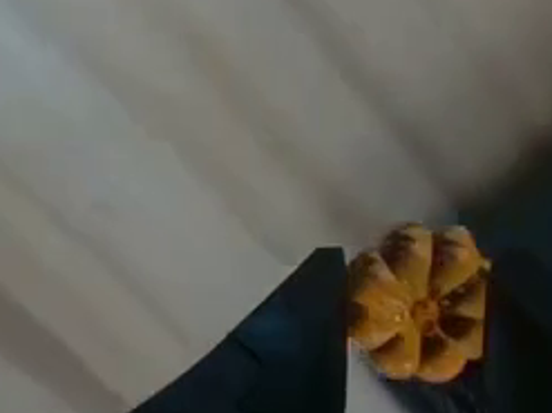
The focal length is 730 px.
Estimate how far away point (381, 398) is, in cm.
23.2
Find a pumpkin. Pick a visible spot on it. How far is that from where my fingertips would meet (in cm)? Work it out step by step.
Where the fingertips would meet: pixel (408, 278), depth ≈ 10.9 cm
Pumpkin: pixel (414, 280), depth ≈ 10.3 cm
Forward = object depth − fingertip depth = 10.3 − 10.9 = -0.6 cm
Right of the fingertips ≈ 0.0 cm
Down from the fingertips ≈ -0.1 cm
Total distance = √(forward² + right² + down²) = √((-0.6)² + 0.0² + (-0.1)²) = 0.6 cm
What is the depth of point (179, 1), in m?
0.201
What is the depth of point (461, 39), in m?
0.215
